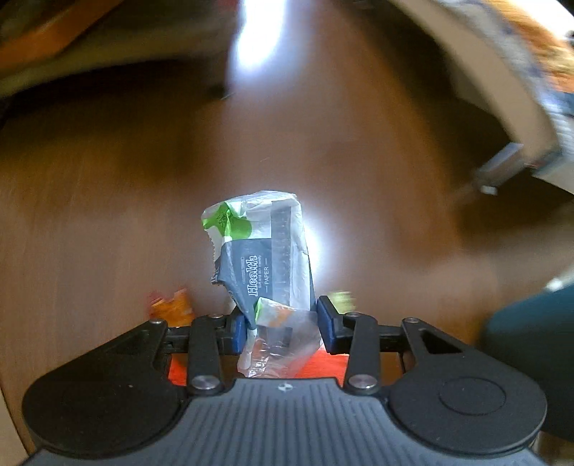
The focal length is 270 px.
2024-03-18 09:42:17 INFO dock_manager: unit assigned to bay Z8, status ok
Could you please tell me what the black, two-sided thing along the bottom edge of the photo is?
It is the robot's or hand-held tool's gripper.
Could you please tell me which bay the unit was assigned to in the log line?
Bay Z8
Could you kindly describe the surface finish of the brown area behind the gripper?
Smooth and shiny, with reflections
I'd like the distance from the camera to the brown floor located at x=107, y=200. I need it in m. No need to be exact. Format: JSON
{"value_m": 0.25}
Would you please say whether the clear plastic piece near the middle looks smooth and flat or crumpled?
Crumpled
